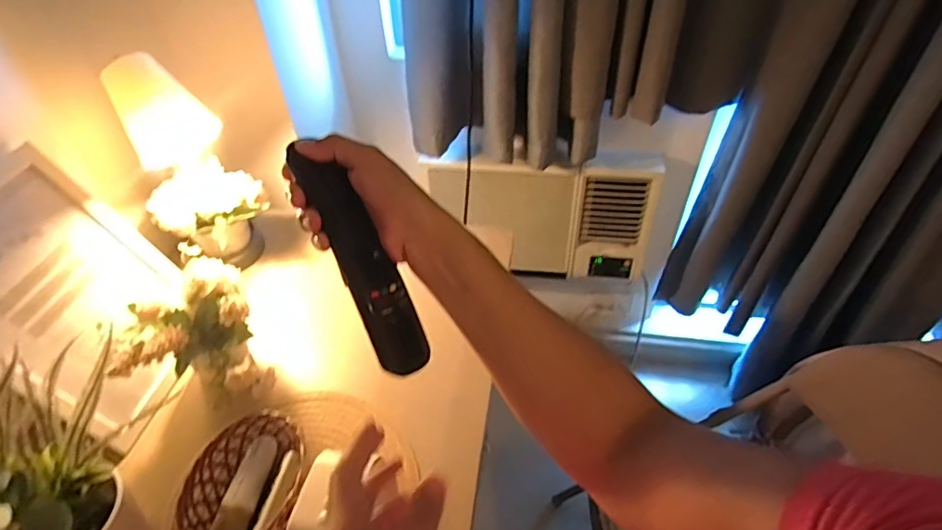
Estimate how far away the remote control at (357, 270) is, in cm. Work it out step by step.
Edges: (292, 142), (402, 376)
Real span parallel to the image plane ≈ 18.5 cm
Apparent span = sqrt((402 - 292)^2 + (376 - 142)^2) = 259 px
Focal length ≈ 520 px
Distance from the camera = focal length * real span / apparent span = 520 * 18.5 / 259 = 37.1 cm
